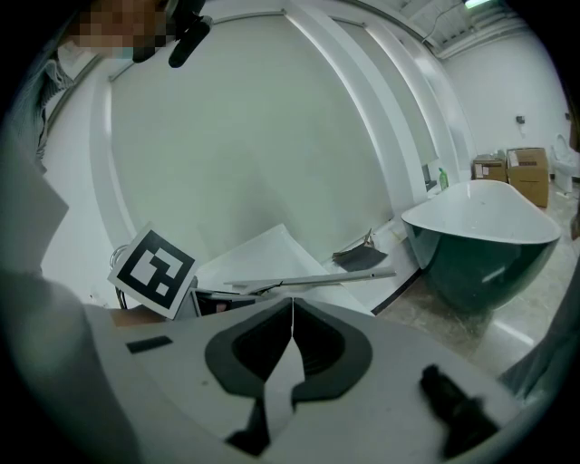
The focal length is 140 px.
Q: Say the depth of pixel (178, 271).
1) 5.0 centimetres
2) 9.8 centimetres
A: 2) 9.8 centimetres
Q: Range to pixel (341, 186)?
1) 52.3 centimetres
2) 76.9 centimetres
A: 2) 76.9 centimetres
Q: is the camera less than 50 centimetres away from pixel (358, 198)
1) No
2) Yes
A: 1) No
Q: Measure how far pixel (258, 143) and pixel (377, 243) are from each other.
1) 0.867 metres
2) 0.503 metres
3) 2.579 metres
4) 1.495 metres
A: 1) 0.867 metres
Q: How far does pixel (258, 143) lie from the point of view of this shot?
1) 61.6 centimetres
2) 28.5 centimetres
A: 1) 61.6 centimetres
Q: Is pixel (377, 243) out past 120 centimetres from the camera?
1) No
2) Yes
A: 1) No
